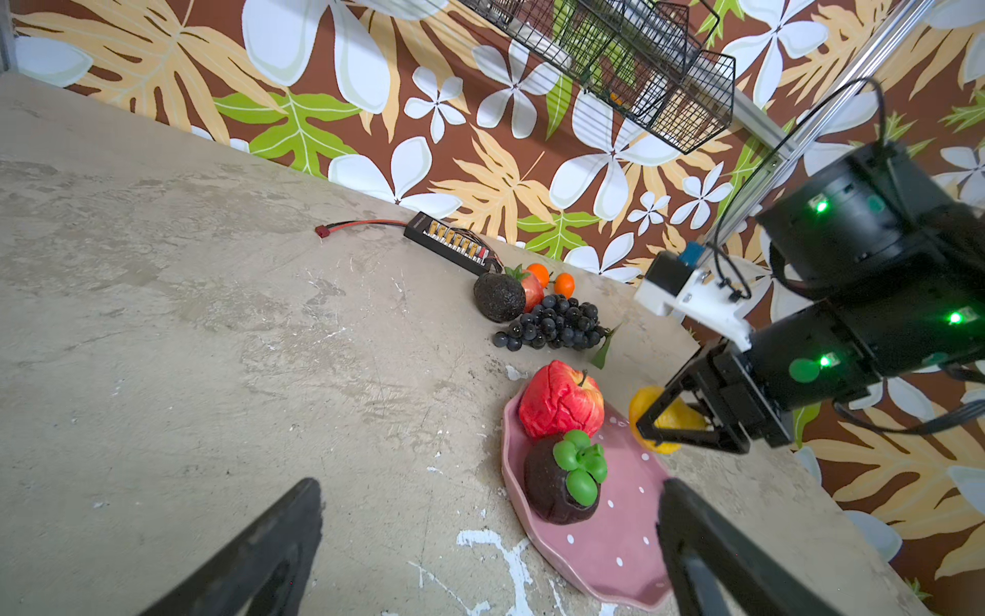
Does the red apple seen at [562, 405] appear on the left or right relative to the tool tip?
Right.

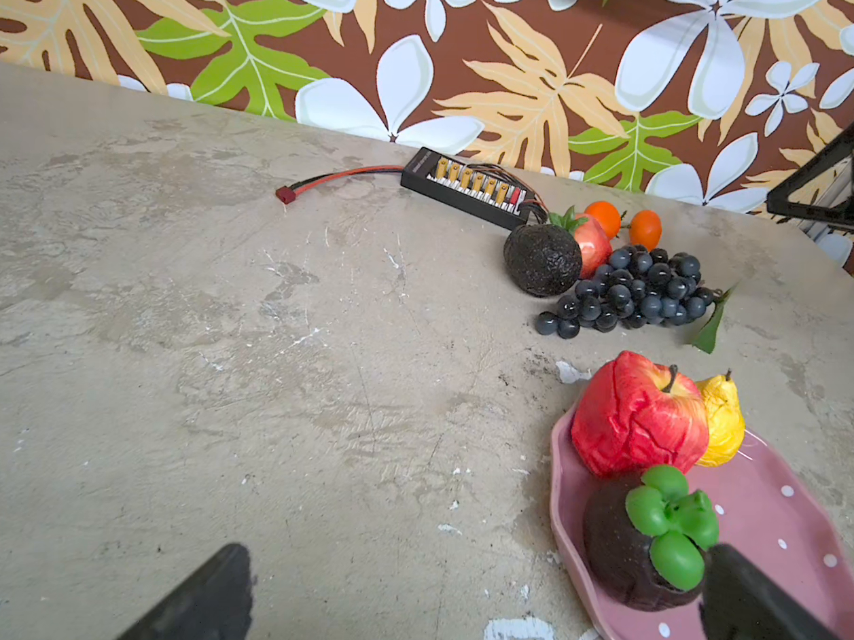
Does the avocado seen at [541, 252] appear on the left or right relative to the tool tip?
Right.

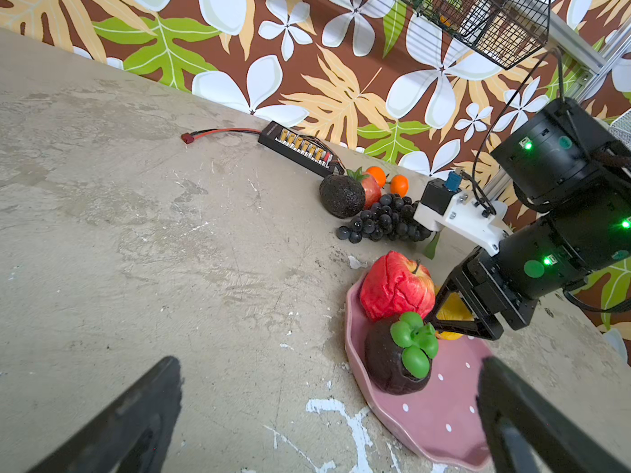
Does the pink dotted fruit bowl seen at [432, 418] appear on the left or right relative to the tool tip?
Right.

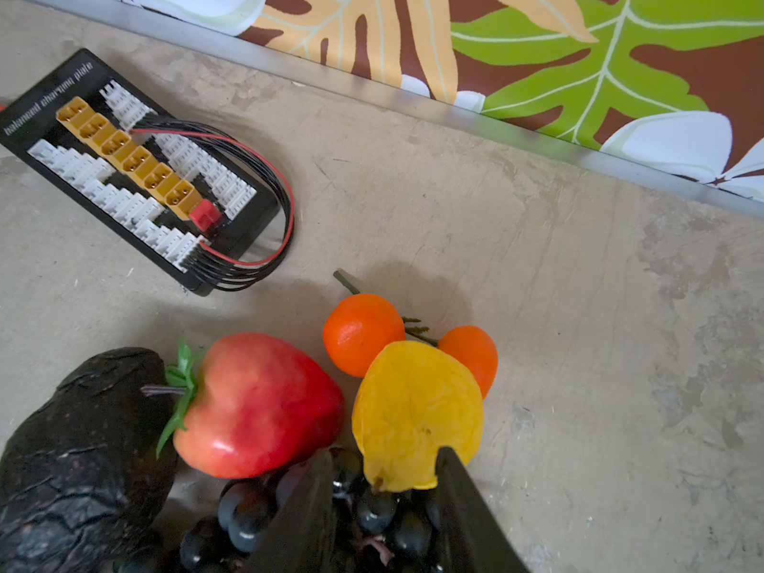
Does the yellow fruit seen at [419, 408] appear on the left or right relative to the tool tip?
Right.

